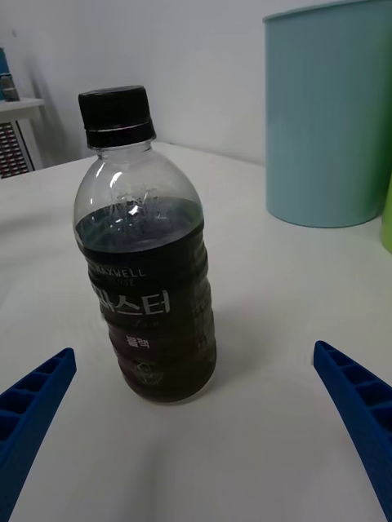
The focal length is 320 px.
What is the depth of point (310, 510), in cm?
15.5
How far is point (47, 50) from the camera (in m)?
1.38
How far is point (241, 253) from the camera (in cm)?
36.7
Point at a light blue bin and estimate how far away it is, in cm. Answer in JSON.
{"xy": [330, 87], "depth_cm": 31.4}
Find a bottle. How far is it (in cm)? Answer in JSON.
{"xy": [140, 232], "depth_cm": 14.5}
